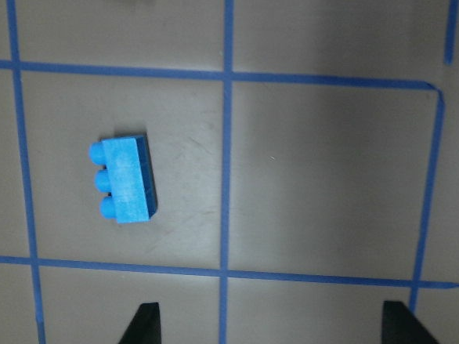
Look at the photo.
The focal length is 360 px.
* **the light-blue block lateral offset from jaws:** Left by 6 inches
